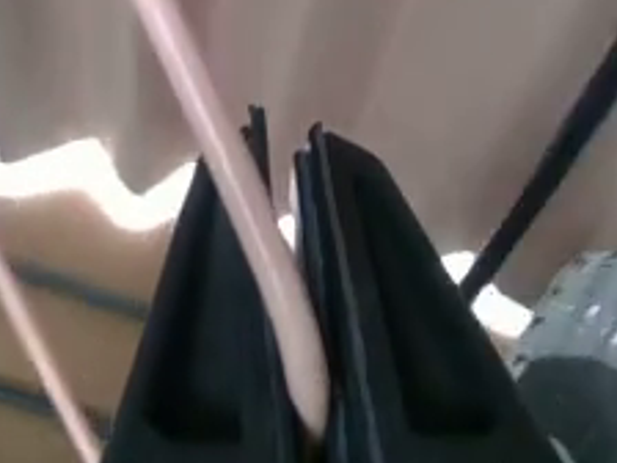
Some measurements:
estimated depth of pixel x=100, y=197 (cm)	125
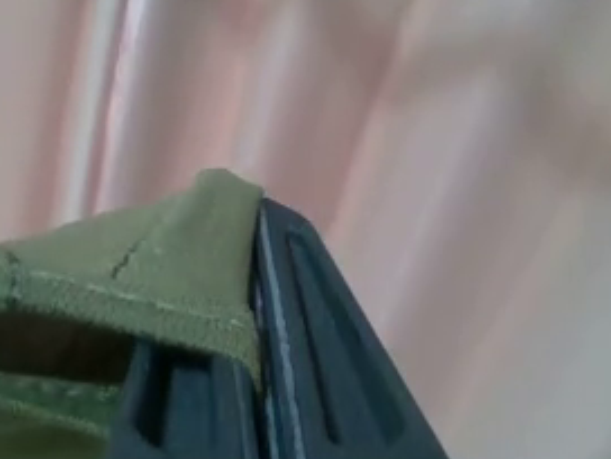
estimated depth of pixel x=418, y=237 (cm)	75
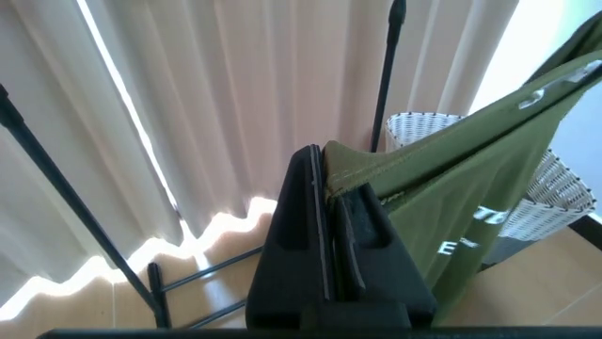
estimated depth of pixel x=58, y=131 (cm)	78
